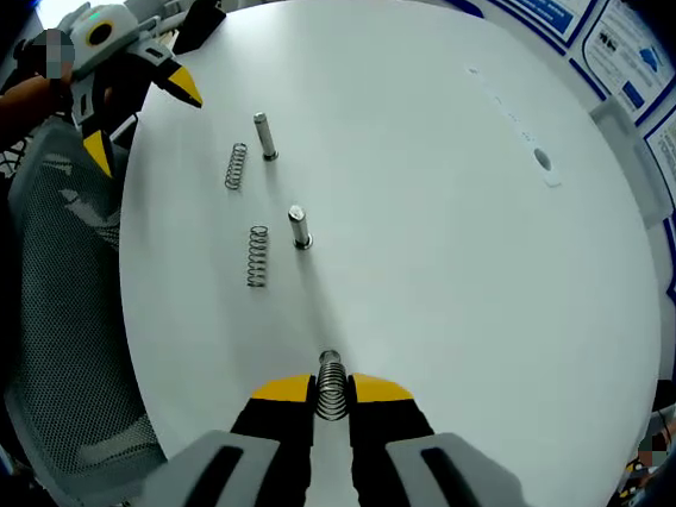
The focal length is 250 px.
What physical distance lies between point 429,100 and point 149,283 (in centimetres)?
40.6

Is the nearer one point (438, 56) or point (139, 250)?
point (139, 250)

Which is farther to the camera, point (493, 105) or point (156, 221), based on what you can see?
point (493, 105)

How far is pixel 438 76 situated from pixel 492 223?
26.3 cm

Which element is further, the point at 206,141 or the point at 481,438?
the point at 206,141

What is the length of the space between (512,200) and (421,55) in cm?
30.8

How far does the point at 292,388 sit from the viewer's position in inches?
3.38

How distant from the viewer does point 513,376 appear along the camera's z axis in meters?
0.190

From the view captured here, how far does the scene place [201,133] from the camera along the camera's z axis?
251 millimetres

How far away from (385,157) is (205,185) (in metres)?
0.191

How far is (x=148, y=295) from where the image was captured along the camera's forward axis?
0.639 feet

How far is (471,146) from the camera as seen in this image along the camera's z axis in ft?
0.872

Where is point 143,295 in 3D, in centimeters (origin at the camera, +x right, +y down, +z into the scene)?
(-19.5, 4.2, 19.4)

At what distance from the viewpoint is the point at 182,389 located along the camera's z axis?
0.173 m

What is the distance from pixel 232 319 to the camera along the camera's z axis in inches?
7.70

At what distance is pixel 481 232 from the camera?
9.13 inches

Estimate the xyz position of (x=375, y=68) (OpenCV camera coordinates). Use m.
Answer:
(0.058, -0.279, 0.301)

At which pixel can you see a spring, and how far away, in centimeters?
(329, 387), 10.9 centimeters
